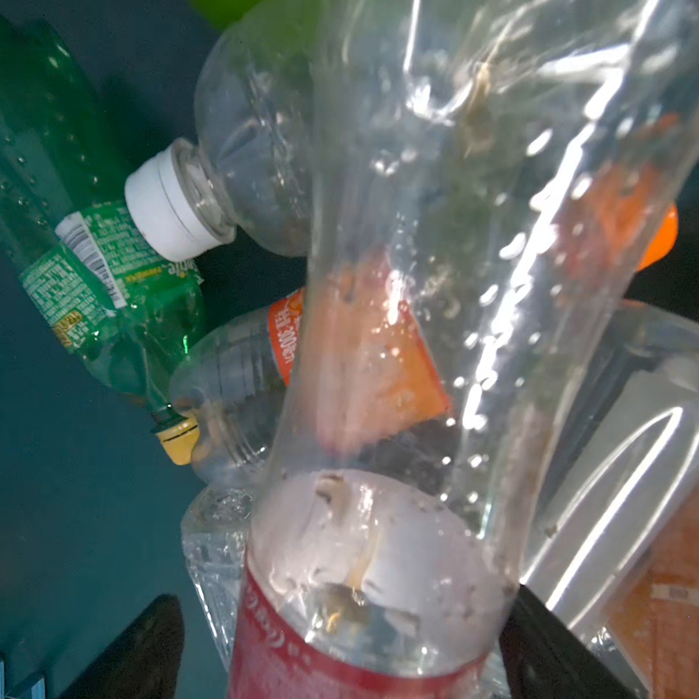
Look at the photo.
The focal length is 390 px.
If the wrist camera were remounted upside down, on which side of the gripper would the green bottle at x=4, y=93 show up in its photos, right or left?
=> Right.
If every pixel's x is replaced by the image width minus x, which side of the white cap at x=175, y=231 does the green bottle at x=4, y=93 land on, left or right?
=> Right.
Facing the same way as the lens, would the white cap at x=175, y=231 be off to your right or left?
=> Left.
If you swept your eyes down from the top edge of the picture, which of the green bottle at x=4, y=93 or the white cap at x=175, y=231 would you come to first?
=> The green bottle.
